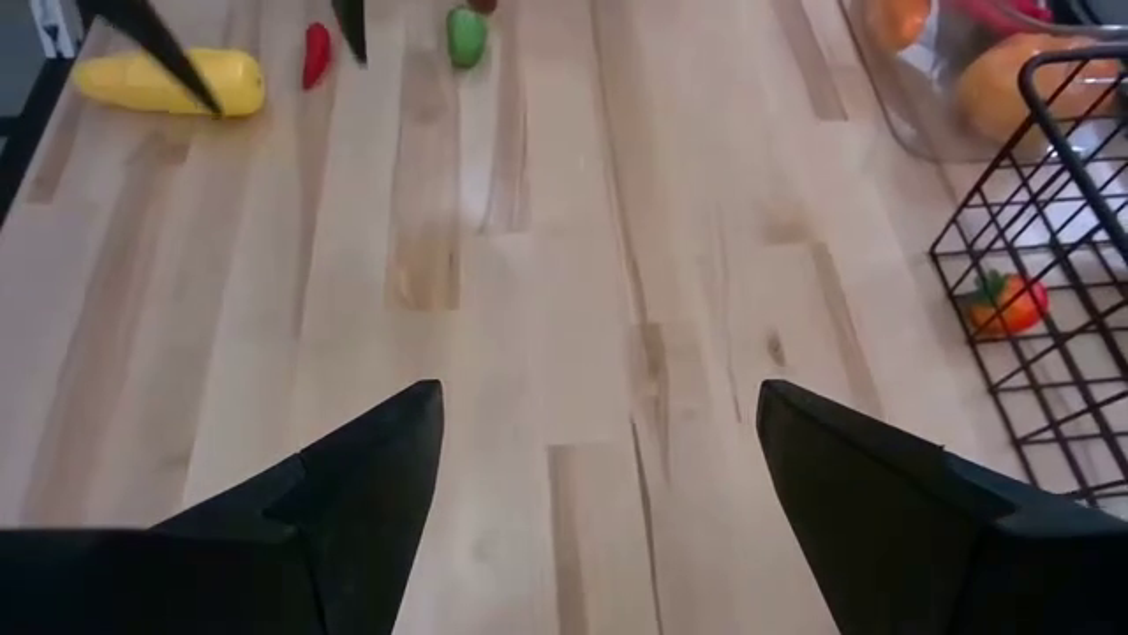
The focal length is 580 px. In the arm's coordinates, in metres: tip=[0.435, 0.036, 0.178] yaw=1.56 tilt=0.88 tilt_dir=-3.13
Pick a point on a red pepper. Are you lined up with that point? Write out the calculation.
Red pepper: at (319, 41)
Where the gripper would land if lowered straight down: (589, 545)
Gap right in the picture ≈ -0.187 m
Gap up in the picture ≈ 0.328 m
Picture right, in the arm's axes = (cos(yaw), sin(yaw)) = (cos(1.56), sin(1.56)) = (0.011, 1.000)
Picture up, in the arm's axes = (-sin(yaw), cos(yaw)) = (-1.000, 0.011)
Move = gap right · picture right + gap up · picture up = -0.187 · (0.011, 1.000) + 0.328 · (-1.000, 0.011) = (-0.330, -0.183) m
Goal = tip + move = (0.435, 0.036) + (-0.330, -0.183) = (0.105, -0.147) m
Length of the move = √((-0.330)² + (-0.183)²) = 0.377 m
Lined up (within 0.02 m)? 0.377 ≥ 0.02, so no
